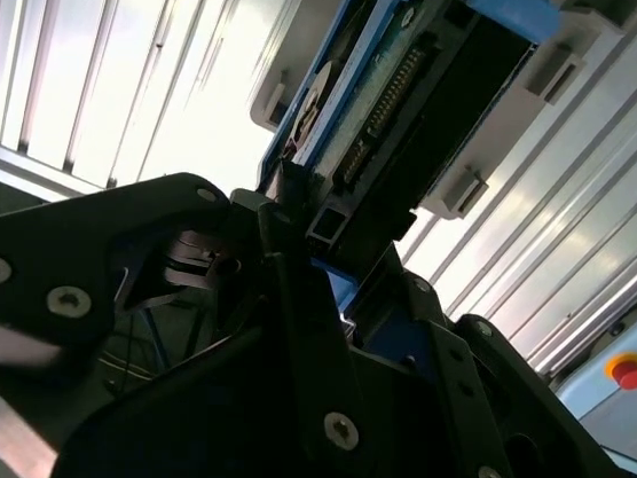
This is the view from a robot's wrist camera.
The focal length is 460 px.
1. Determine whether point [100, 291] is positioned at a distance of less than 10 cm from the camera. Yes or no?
Yes
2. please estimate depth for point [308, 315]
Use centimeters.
8.4
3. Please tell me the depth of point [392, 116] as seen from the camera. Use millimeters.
106
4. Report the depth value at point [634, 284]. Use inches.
18.7
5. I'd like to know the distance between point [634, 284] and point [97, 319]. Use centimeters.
54.3
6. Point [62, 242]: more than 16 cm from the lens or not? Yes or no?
No
